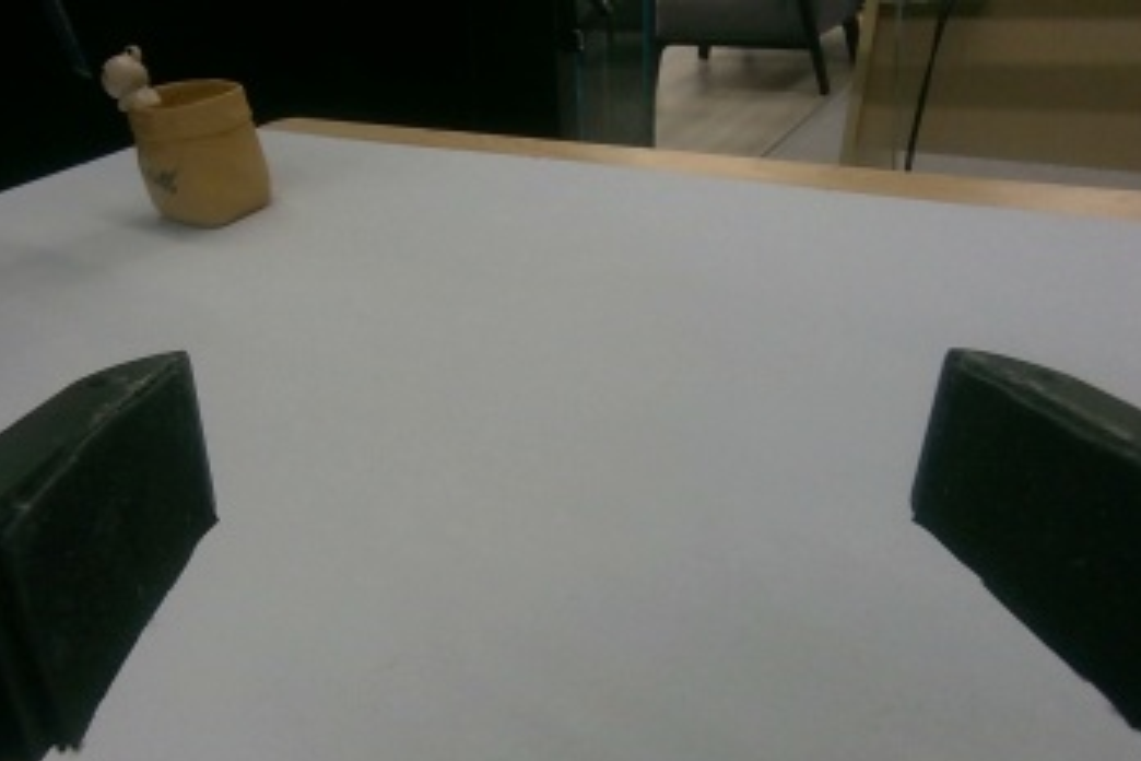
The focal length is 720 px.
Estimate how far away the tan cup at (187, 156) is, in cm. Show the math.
Real size ≈ 7.8 cm
Opposite edges: (141, 171), (257, 135)
Size in pixels = √((257 − 141)² + (171 − 135)²) = 121 px
Depth = focal length × real size ÷ size in pixels = 720 × 7.8 ÷ 121 = 46.4 cm
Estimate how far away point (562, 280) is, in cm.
35.3
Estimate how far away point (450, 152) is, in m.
0.56
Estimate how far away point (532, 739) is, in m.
0.17
